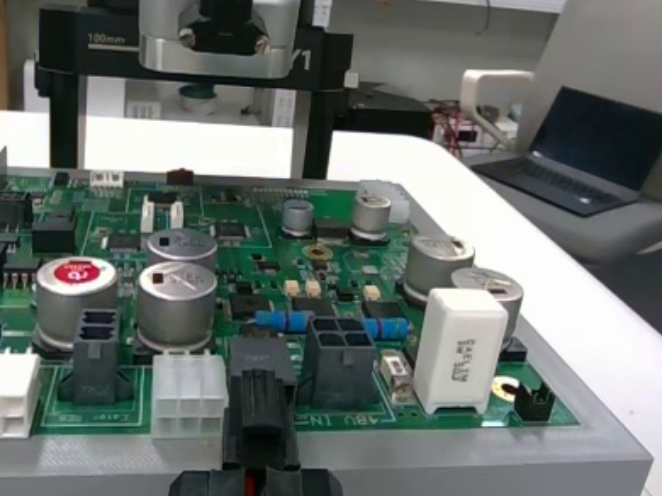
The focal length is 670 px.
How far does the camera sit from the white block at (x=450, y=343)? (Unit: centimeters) 13.7 centimeters
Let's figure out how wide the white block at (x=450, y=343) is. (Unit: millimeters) 17 millimeters
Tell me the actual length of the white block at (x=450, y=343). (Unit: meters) 0.026 meters
